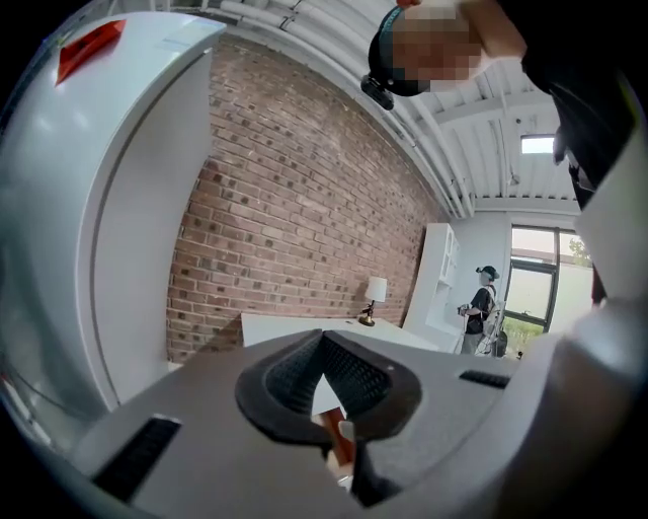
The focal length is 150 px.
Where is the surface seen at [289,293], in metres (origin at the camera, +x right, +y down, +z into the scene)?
(-0.208, 0.215, 0.878)

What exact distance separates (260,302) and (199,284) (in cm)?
32.8

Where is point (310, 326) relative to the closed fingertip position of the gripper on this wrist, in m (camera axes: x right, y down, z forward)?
(-0.089, 0.358, 0.739)

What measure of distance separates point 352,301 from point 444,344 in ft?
3.787

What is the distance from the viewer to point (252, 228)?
28.44 inches

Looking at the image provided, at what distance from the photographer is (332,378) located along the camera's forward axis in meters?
0.089

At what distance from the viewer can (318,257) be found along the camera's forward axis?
960 mm

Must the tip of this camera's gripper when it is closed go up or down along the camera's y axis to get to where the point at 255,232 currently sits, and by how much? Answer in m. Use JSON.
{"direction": "up", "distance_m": 0.179}

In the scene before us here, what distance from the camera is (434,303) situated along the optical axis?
6.312 ft

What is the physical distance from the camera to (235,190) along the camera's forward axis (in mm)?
648

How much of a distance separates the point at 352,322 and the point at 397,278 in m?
0.762

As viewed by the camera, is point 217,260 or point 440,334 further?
point 440,334

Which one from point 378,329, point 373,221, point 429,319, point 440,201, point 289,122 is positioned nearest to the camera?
point 289,122

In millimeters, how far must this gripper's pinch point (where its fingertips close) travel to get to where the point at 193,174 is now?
738

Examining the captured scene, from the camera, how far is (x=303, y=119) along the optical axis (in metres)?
0.764

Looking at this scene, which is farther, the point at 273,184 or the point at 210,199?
the point at 273,184

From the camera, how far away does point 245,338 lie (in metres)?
0.544

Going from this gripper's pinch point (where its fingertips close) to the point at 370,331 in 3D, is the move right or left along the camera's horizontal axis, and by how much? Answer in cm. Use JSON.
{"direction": "right", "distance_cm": 31.6}

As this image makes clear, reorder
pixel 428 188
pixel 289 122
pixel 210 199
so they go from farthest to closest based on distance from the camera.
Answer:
pixel 428 188 → pixel 289 122 → pixel 210 199

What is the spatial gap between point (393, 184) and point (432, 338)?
1646 mm

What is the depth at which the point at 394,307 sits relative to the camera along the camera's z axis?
5.189 ft

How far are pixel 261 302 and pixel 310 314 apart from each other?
0.344 metres

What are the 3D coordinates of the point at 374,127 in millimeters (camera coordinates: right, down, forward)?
(458, -1191, 1106)

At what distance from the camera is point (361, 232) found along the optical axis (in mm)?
1142

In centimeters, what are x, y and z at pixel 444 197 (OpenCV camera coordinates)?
(189.1, -94.1, 192.4)

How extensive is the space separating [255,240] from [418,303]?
5.822 ft
